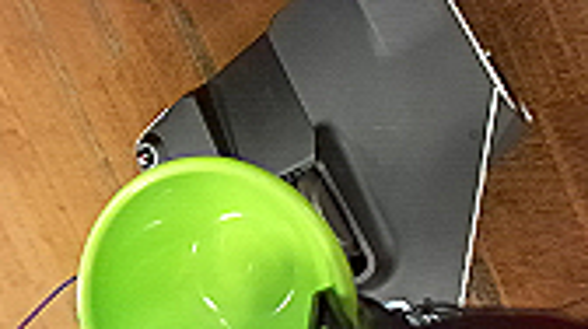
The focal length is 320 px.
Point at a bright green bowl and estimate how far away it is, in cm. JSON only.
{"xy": [211, 253], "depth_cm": 15.9}
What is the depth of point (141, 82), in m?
0.998
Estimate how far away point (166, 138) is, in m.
0.636
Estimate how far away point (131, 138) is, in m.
1.091
